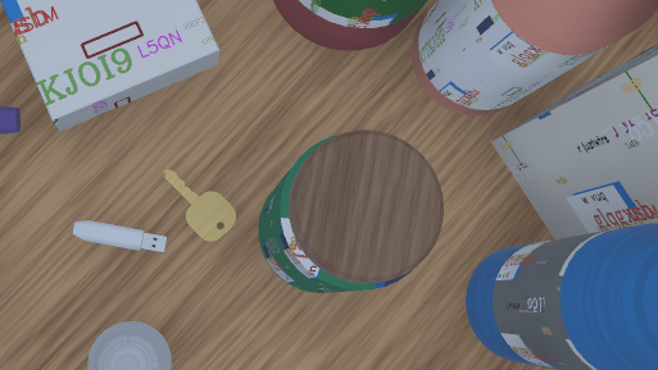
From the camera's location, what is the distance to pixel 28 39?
417 mm

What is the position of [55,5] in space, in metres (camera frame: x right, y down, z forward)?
(-0.136, -0.090, 0.421)

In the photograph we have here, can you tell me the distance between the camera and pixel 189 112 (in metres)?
0.456

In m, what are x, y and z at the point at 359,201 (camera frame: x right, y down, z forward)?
(0.011, 0.006, 0.335)

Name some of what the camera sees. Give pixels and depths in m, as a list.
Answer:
- ball (130, 364): 0.396 m
- box (110, 30): 0.424 m

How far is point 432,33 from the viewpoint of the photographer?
0.440m

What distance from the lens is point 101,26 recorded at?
424mm

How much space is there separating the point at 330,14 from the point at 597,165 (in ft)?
0.462

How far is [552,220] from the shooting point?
46.9 cm

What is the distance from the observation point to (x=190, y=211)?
17.55 inches

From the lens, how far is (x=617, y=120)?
362mm

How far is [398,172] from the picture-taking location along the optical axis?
339mm
